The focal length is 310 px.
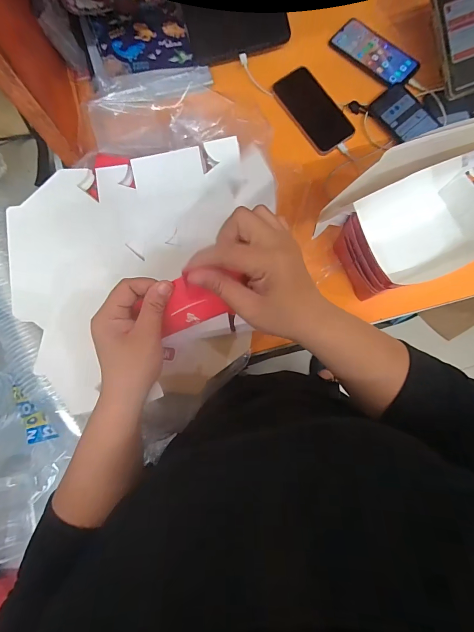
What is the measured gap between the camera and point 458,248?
1.570 ft

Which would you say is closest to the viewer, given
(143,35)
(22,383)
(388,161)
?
(388,161)

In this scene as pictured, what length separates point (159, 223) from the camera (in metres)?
0.491

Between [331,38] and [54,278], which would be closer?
[54,278]

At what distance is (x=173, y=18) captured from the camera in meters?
0.564

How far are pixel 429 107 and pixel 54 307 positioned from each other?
73.5 cm

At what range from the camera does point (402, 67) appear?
57.8cm

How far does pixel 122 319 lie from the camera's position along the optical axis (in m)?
0.280

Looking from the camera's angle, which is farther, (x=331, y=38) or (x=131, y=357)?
(x=331, y=38)

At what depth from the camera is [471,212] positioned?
460 millimetres

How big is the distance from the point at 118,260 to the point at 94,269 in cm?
3.7

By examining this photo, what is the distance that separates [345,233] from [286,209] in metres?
0.107

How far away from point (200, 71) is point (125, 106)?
0.219 meters

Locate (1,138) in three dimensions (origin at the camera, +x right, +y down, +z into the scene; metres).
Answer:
(-0.399, -0.301, 0.532)

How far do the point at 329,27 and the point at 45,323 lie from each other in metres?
0.724

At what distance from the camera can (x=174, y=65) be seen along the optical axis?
0.560 m

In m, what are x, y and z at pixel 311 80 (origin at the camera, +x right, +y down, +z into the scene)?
(0.139, -0.440, 0.585)

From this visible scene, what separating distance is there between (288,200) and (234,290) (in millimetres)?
323

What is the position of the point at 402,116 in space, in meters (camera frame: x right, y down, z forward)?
(0.297, -0.356, 0.560)

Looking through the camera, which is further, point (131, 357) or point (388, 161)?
point (388, 161)

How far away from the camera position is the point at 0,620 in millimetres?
276

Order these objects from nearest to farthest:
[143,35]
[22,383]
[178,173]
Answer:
[22,383] → [178,173] → [143,35]

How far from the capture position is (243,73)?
0.575 metres
